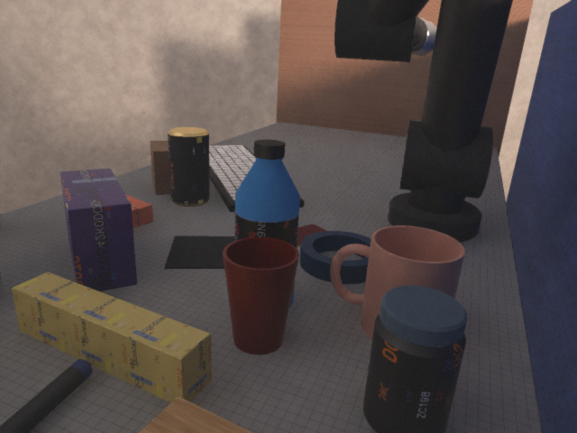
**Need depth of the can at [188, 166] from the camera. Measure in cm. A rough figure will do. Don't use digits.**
seventy-three centimetres

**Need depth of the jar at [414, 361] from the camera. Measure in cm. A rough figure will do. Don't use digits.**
twenty-nine centimetres

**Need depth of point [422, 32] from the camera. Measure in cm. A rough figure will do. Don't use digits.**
seventy-nine centimetres

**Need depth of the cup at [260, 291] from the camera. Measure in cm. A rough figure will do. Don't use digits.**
thirty-seven centimetres

